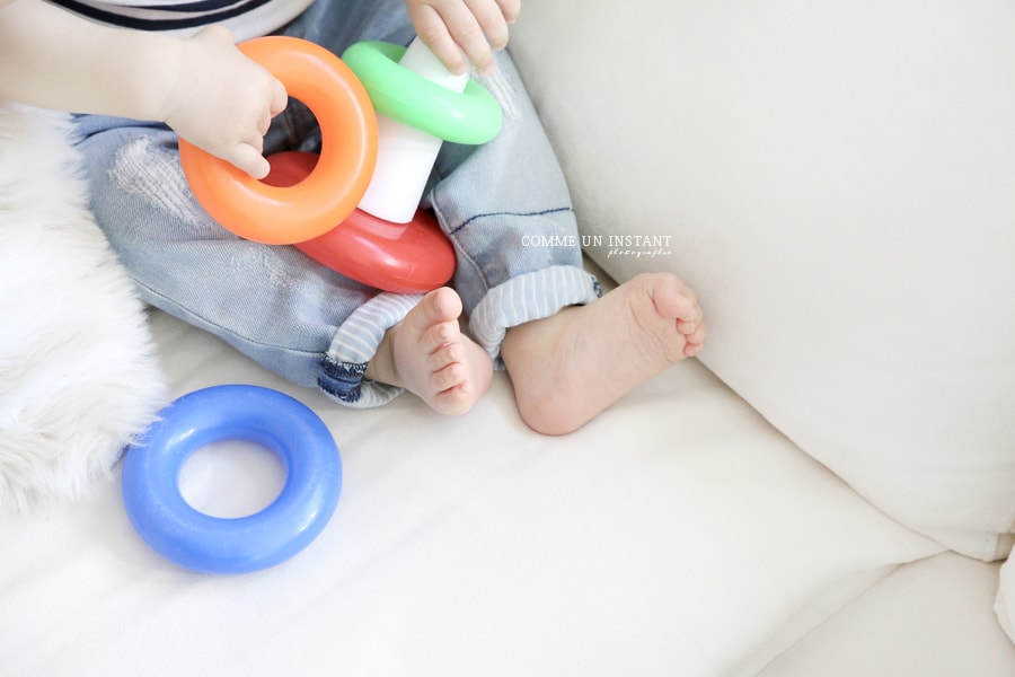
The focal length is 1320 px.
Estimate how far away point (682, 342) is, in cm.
77.5
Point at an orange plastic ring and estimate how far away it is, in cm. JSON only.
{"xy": [333, 163], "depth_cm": 75.1}
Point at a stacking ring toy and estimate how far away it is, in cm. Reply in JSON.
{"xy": [243, 532], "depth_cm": 70.3}
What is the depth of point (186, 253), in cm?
78.4
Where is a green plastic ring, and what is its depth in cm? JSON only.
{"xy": [423, 96], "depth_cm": 75.6}
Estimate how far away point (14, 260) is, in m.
0.729
